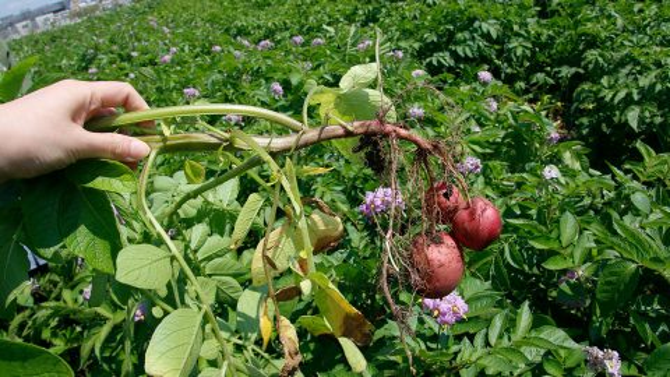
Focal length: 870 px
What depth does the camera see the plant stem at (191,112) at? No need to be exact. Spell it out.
seventy-two centimetres
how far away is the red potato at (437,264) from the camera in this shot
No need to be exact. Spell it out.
seventy-seven centimetres
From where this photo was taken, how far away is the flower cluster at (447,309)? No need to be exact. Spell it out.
one hundred centimetres
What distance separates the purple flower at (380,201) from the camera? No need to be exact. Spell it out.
one hundred twelve centimetres
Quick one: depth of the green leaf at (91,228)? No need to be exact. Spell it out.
seventy-two centimetres
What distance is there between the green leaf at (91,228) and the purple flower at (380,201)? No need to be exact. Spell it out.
forty-eight centimetres
